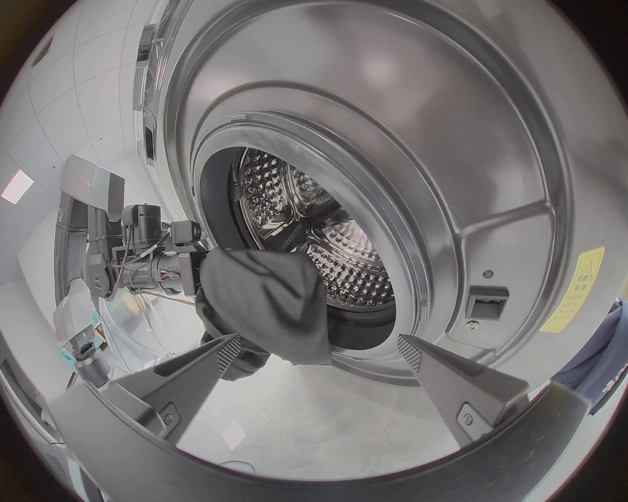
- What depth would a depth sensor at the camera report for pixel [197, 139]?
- 12.8 cm
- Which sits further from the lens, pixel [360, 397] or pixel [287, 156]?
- pixel [360, 397]
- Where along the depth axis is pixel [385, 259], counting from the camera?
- 8.8 cm
